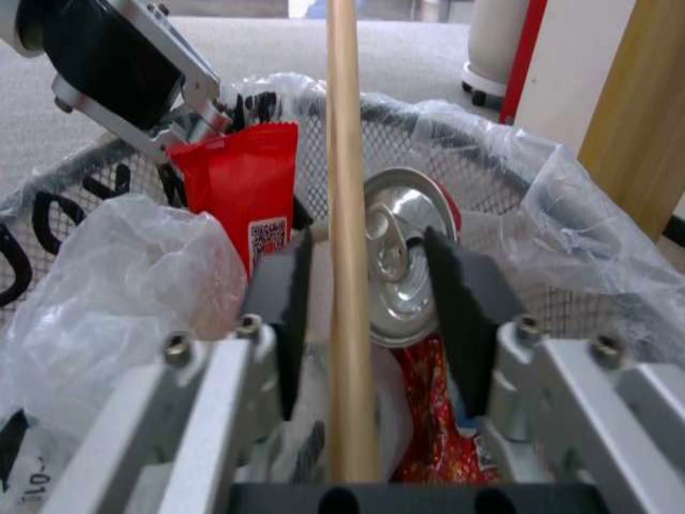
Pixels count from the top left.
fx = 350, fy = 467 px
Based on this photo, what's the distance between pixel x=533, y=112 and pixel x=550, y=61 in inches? 5.1
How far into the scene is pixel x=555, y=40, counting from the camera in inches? 42.5
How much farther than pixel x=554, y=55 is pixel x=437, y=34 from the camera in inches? 57.8
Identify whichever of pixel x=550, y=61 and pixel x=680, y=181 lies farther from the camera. pixel x=550, y=61
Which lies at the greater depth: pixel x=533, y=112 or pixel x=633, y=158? pixel x=533, y=112
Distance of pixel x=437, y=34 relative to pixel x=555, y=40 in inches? 64.9
